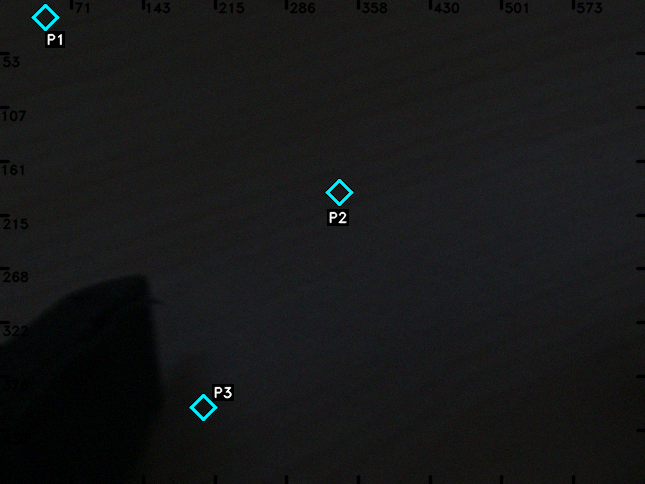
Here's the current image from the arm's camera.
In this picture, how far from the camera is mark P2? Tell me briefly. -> Maybe 4.8 in.
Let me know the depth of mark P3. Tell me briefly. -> Close to 4.0 in.
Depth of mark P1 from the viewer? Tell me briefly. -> Approximately 5.9 in.
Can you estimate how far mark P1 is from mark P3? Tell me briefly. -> Straight line: 4.2 in.
